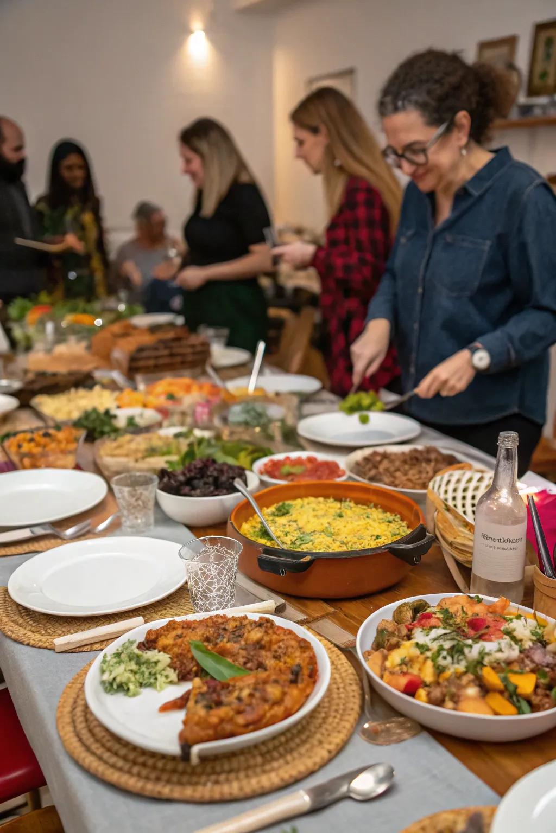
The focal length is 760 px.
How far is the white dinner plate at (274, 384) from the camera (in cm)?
305.7
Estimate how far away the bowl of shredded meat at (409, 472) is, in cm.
194.6
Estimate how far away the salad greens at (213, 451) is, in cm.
202.7
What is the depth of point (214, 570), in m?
1.28
